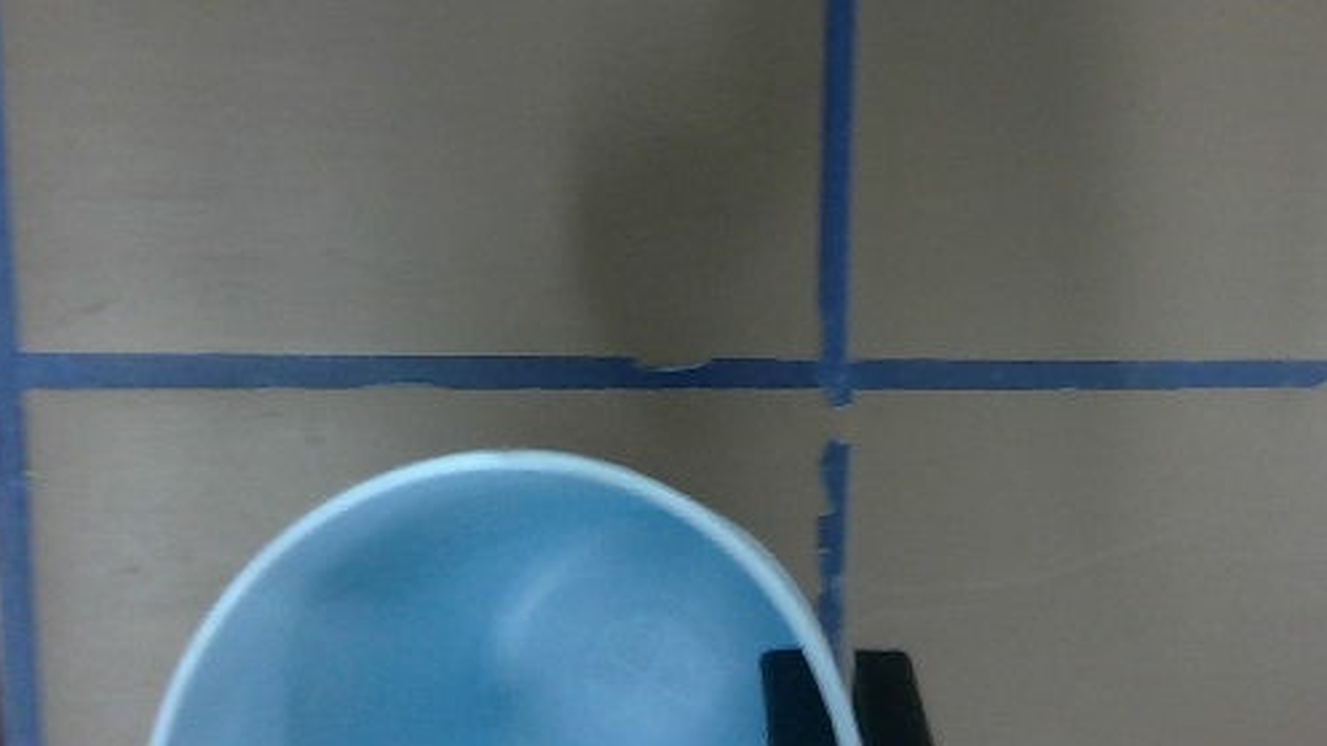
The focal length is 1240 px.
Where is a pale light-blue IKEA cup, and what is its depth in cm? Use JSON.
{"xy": [498, 651], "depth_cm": 19.6}
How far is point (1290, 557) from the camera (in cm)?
41.6
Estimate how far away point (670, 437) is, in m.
0.38
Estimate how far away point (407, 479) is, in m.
0.16
